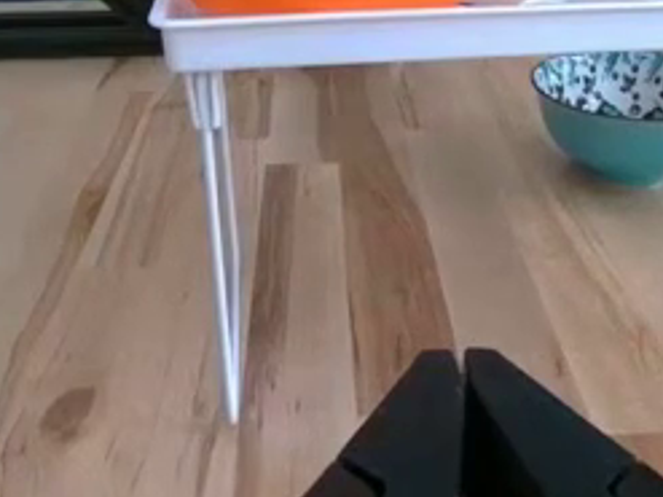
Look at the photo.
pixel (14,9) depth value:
32 inches
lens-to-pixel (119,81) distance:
26 inches
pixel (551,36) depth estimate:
10 inches
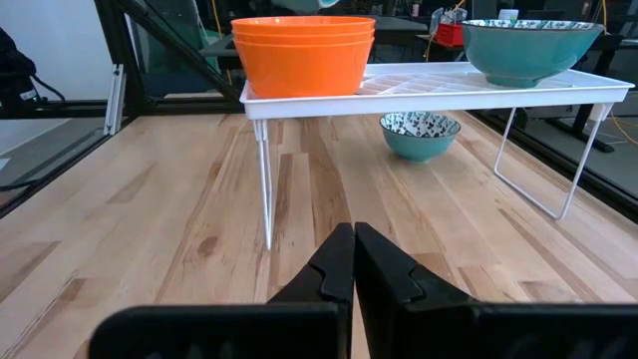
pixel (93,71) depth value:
92 inches
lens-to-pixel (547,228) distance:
14 inches
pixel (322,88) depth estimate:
11 inches
